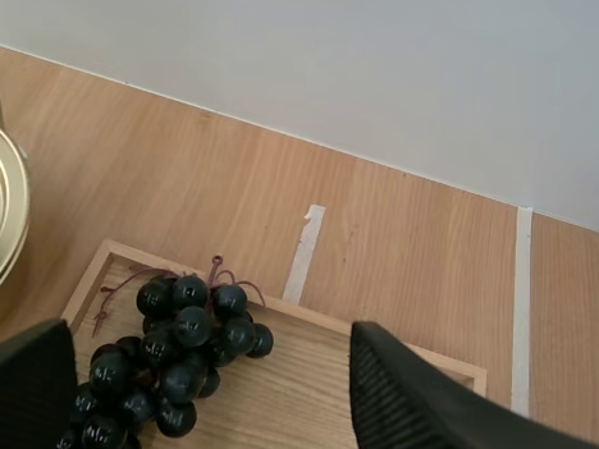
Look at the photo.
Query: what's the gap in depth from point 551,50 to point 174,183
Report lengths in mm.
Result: ~81 mm
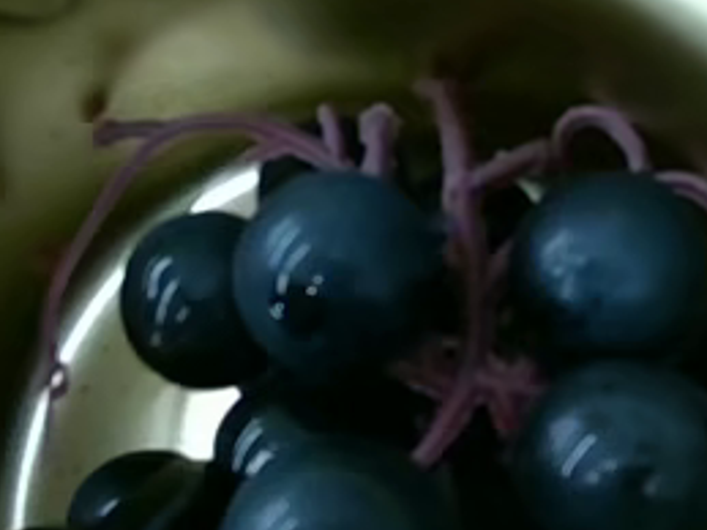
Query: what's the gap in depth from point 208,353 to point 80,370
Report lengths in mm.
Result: ~53 mm
